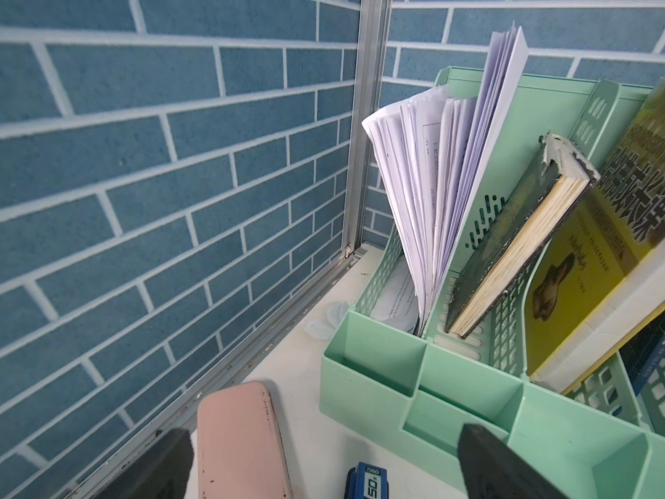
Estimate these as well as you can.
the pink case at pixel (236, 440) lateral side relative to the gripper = left
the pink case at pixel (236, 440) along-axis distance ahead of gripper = 10.3 cm
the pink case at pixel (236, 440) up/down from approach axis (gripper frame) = down: 15.9 cm
